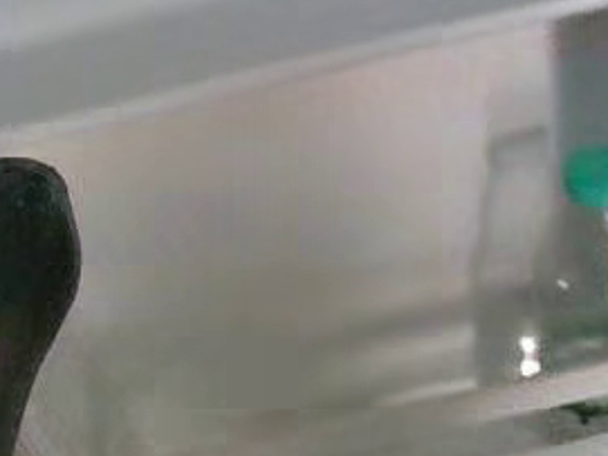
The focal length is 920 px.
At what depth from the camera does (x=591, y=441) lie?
0.504 metres

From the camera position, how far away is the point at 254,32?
0.360 metres

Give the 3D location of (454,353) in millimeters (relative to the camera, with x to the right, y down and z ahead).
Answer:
(86, 71, 532)

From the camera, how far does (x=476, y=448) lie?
19.83 inches

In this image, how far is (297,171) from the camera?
1.510ft

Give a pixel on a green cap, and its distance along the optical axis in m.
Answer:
[595,176], 0.427 m

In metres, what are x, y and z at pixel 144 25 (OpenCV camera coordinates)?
(-0.065, -0.083, 0.371)

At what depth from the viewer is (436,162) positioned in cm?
47.1

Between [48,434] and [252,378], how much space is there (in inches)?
5.54

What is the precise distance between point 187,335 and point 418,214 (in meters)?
0.148

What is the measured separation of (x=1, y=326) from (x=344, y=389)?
1.572 feet

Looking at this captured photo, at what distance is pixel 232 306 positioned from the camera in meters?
0.516

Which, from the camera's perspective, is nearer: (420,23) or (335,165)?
(420,23)

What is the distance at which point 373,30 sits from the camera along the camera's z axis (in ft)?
1.141

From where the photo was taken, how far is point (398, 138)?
1.498 ft

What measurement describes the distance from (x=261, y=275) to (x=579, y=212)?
17.1cm
